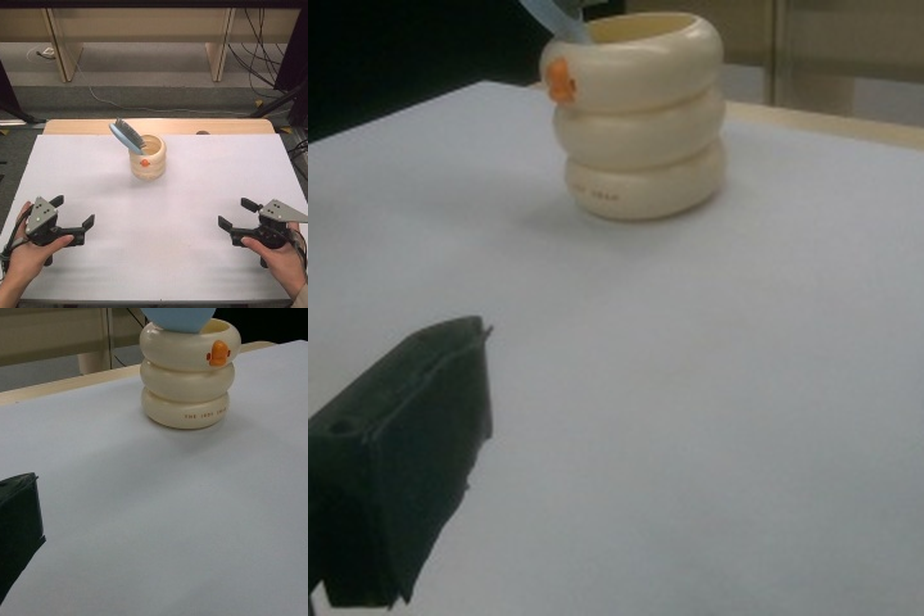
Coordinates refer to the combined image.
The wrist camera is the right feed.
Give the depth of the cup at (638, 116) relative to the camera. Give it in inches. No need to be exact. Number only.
12
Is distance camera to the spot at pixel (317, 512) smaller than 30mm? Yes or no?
No
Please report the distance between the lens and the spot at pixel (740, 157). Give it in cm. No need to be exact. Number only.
39
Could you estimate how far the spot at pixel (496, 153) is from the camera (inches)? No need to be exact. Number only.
18
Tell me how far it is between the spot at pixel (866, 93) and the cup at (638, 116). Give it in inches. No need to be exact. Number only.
64
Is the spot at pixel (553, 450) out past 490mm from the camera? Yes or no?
No
